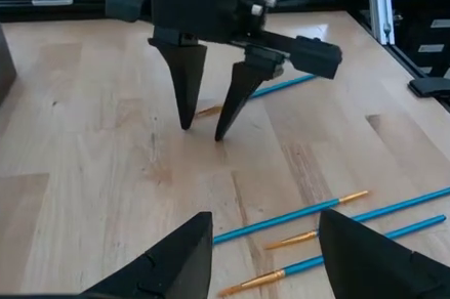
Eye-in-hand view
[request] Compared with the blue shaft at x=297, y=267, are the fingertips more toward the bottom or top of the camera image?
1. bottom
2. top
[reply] 2
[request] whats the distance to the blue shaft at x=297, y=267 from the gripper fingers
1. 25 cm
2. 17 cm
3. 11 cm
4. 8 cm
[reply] 3
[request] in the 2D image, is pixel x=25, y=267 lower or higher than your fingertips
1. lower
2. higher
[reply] 1
